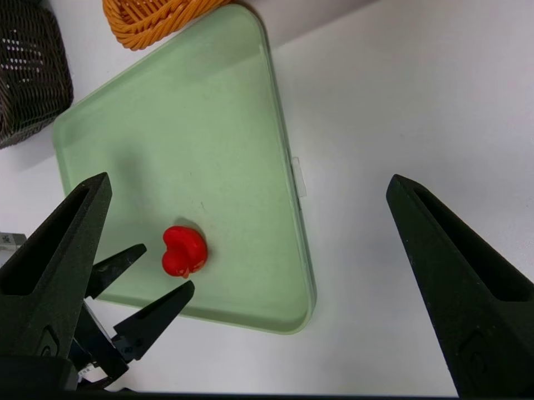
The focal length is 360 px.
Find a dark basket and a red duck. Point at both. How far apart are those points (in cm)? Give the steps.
Dark basket: pixel (25, 71), depth ≈ 42.6 cm
Red duck: pixel (184, 251), depth ≈ 34.1 cm
Offset in the image plane ≈ 28.3 cm
Depth offset = 42.6 - 34.1 = 8.5 cm
Total distance = √(offset in the image plane² + depth offset²) = √(28.3² + 8.5²) = 29.5 cm
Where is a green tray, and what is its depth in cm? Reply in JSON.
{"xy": [192, 128], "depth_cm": 34.0}
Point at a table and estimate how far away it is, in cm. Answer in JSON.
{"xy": [414, 111], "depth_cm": 21.4}
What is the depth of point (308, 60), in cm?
25.2
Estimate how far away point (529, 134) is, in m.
0.180
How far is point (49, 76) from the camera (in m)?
0.456
